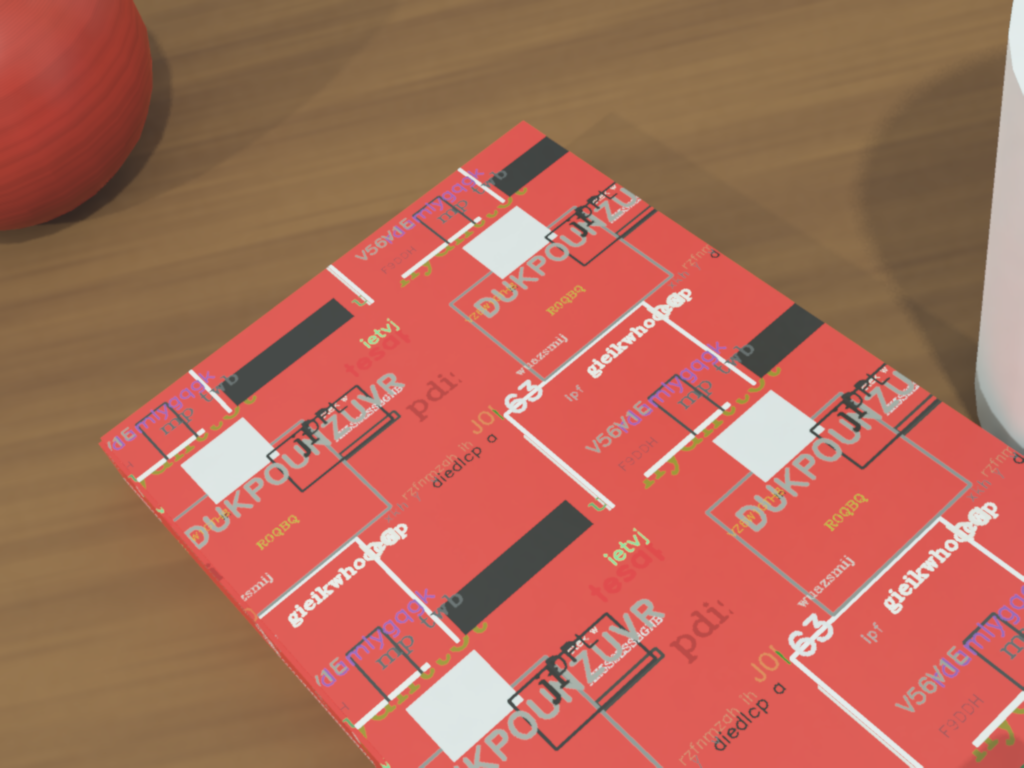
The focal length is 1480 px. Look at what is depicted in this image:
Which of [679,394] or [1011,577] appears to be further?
[679,394]

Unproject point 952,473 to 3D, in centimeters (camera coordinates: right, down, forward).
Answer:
(8.1, 1.6, 27.2)

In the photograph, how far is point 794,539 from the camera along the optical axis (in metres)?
0.27

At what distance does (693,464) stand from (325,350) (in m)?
0.09

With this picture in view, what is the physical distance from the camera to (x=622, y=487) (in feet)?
0.93

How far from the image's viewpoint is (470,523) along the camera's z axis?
0.28 m

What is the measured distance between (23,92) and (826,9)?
197 mm

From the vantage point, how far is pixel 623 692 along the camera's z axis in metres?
0.26

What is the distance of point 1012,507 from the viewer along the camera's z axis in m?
0.27

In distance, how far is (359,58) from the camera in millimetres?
400

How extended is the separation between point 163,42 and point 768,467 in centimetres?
23.3

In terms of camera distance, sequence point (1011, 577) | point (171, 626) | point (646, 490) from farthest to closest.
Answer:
point (171, 626)
point (646, 490)
point (1011, 577)

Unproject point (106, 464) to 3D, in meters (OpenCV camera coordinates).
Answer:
(-0.091, 0.018, 0.332)

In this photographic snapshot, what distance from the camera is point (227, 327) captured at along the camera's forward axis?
0.35m

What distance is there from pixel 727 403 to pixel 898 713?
2.78 inches

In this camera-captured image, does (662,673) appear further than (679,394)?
No

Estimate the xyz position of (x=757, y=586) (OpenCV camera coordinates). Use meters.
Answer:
(0.044, 0.036, 0.265)

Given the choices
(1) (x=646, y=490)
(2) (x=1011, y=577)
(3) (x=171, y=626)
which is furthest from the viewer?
(3) (x=171, y=626)

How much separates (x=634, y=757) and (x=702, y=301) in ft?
0.33

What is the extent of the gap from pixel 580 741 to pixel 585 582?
0.03m

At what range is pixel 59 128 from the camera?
342mm

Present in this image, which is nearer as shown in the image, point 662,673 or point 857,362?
point 662,673

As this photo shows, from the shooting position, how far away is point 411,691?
26.6cm
